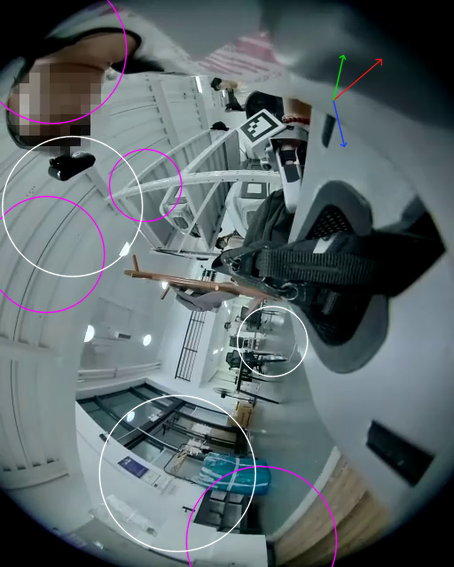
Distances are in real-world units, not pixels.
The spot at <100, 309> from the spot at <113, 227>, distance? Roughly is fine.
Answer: Around 3.6 m, point to point.
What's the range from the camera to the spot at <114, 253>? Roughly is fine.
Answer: Estimated at 1.4 m.
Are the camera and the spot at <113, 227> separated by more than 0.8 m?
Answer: Yes
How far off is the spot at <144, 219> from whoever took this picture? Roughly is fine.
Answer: 0.8 m or so.
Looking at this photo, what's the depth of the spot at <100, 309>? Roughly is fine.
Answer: It's roughly 3.3 m from the lens.
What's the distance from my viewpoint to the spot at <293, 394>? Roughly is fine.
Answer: I'd estimate 1.3 m.
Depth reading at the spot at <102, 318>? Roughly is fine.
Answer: I'd say 3.3 m.
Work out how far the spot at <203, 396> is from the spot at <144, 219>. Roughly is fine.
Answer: The distance is about 6.0 m.
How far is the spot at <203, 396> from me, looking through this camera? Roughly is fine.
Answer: The camera is 4.2 m from the spot at <203, 396>.
